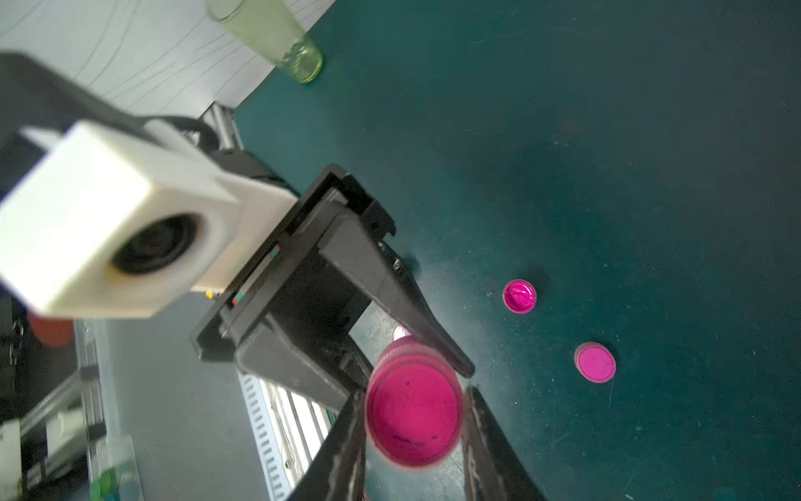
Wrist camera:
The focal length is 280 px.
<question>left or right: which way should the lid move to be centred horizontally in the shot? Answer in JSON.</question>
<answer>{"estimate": "left"}</answer>
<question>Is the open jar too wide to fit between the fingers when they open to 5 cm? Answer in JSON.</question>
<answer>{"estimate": false}</answer>
